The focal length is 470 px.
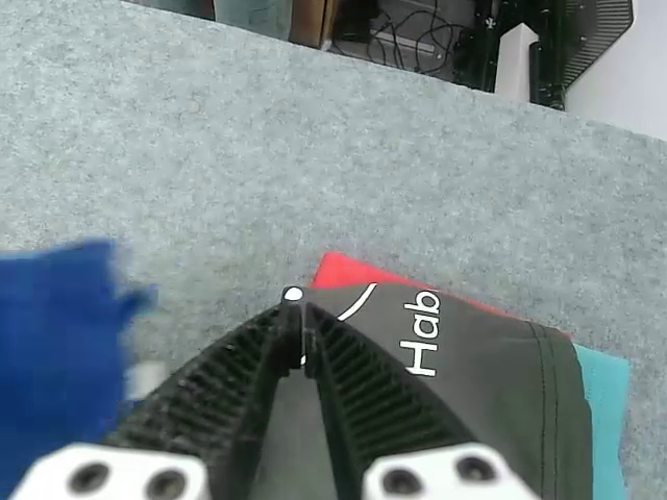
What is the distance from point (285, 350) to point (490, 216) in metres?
0.27

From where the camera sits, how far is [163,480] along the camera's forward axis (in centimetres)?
7.3

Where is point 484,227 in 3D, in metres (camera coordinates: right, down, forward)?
(0.113, -0.012, 0.345)

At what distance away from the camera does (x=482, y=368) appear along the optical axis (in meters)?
0.24

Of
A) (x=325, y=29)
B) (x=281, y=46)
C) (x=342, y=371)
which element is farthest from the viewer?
(x=325, y=29)

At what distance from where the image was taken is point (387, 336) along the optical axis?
0.818 ft

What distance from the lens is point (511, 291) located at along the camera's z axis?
1.092 feet

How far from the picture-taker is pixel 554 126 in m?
0.38

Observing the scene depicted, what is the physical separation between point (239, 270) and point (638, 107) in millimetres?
719

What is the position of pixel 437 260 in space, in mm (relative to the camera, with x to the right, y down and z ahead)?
(77, 12, 334)

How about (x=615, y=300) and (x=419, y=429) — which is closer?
(x=419, y=429)

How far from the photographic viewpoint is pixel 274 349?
0.11m

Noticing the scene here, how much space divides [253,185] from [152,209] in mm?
71

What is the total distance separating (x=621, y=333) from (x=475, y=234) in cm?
12.1

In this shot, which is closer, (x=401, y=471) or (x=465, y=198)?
(x=401, y=471)

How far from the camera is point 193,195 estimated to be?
333 mm

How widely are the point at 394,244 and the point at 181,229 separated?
0.15 metres

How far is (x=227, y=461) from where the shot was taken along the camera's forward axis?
0.08 meters

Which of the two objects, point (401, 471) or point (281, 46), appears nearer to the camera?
point (401, 471)

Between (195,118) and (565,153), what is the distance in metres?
0.28

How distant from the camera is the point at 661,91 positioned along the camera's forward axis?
0.70 meters

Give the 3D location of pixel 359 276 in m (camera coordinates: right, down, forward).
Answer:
(0.020, 0.021, 0.309)

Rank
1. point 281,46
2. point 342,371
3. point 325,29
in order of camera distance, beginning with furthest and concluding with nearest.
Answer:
point 325,29
point 281,46
point 342,371
